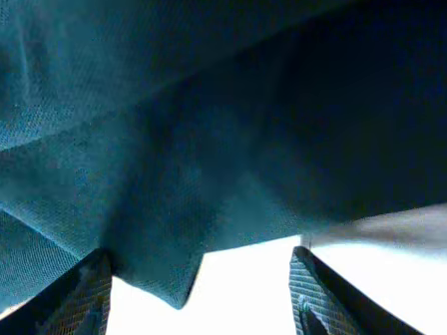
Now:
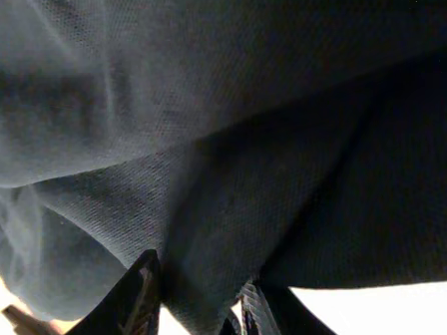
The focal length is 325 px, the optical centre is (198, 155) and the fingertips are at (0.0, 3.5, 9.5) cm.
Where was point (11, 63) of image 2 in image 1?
out of view
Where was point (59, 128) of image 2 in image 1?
out of view
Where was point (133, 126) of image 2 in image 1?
[52, 95]
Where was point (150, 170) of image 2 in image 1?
[76, 146]
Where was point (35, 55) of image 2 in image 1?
out of view
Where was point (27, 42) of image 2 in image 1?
out of view
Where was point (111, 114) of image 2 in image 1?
[27, 83]
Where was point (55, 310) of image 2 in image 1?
out of view
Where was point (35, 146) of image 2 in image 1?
out of view
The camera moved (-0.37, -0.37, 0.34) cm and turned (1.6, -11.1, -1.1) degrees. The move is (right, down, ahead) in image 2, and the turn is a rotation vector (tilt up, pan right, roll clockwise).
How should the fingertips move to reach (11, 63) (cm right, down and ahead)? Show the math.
Match in image 1: out of view, so can't triangulate
Depth by eye ≈ 10.8 cm
Right of the camera = (x - centre x) * depth / focal length = (11 - 198) * 10.8 / 325 = -6.2 cm
Down from the camera = (y - centre y) * depth / focal length = (63 - 155) * 10.8 / 325 = -3.1 cm
Offset = (right, down, depth) - fingertips = (-6.2, -3.1, 10.8) - (0.0, 3.5, 9.5) = (-6.2, -6.6, 1.3) cm
Between the fingers? no
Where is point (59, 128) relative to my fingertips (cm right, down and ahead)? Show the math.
Match in image 1: out of view, so can't triangulate
Depth by eye ≈ 9.8 cm
Right of the camera = (x - centre x) * depth / focal length = (59 - 198) * 9.8 / 325 = -4.2 cm
Down from the camera = (y - centre y) * depth / focal length = (128 - 155) * 9.8 / 325 = -0.8 cm
Offset = (right, down, depth) - fingertips = (-4.2, -0.8, 9.8) - (0.0, 3.5, 9.5) = (-4.2, -4.3, 0.3) cm
Between the fingers? no
